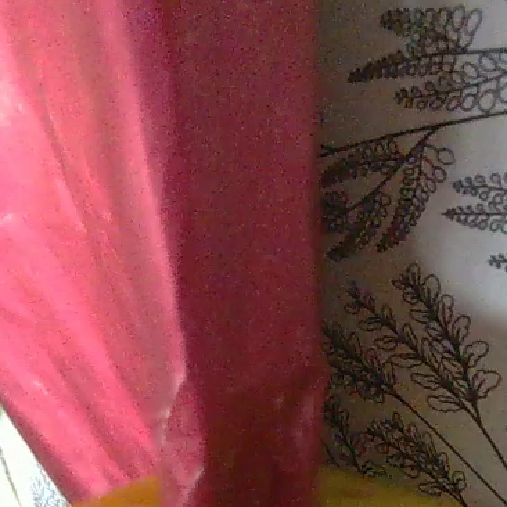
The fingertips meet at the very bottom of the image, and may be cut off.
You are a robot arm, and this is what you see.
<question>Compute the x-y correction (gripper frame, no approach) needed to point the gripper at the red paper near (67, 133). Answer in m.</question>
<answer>The gripper should go 0.025 m to the left and 0.059 m up.</answer>
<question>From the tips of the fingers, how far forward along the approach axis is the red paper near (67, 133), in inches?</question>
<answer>Estimated 0.3 in.</answer>
